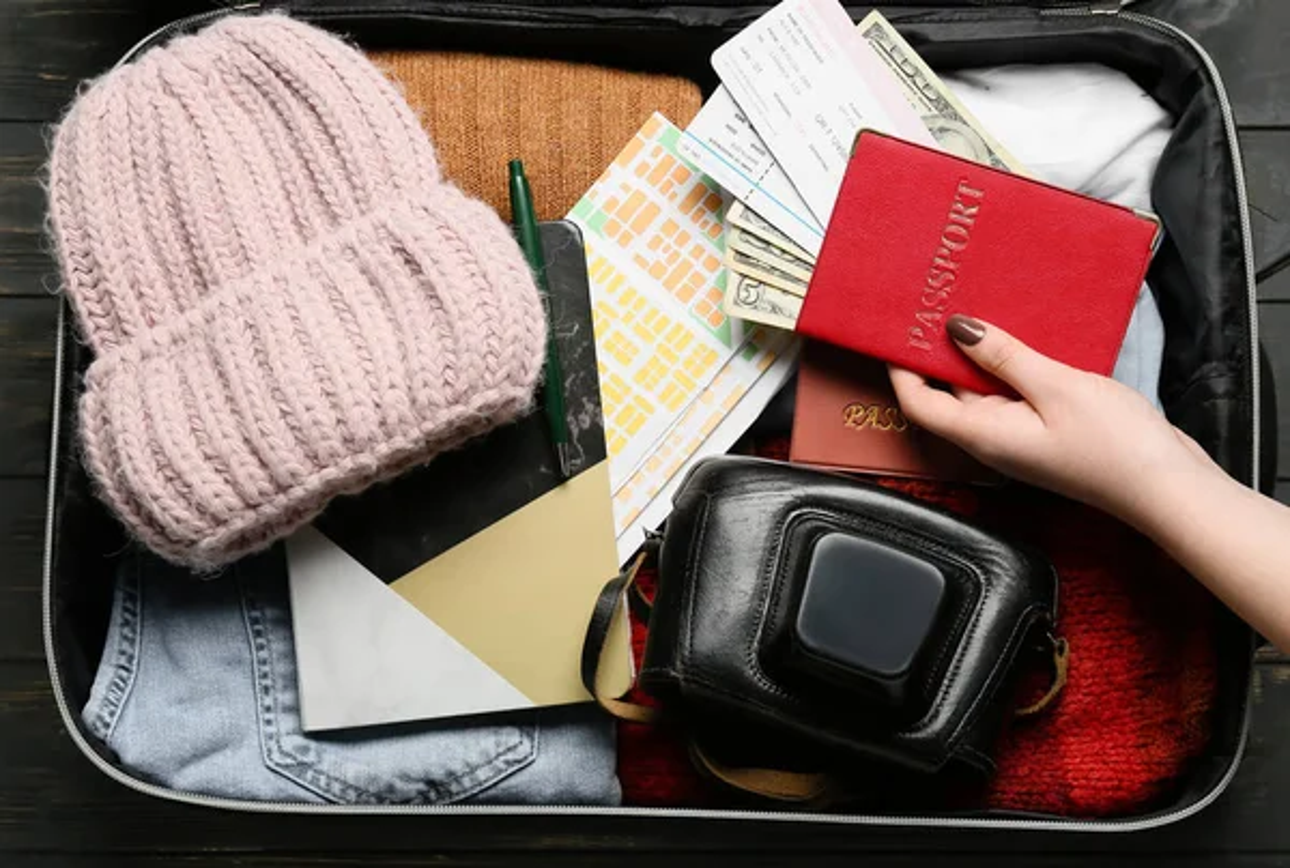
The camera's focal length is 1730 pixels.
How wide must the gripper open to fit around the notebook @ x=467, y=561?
Just about 142 mm.
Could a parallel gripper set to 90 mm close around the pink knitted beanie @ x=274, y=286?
no
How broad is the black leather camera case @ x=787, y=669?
Around 150 mm across.
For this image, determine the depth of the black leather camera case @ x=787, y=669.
It's about 695 mm away.
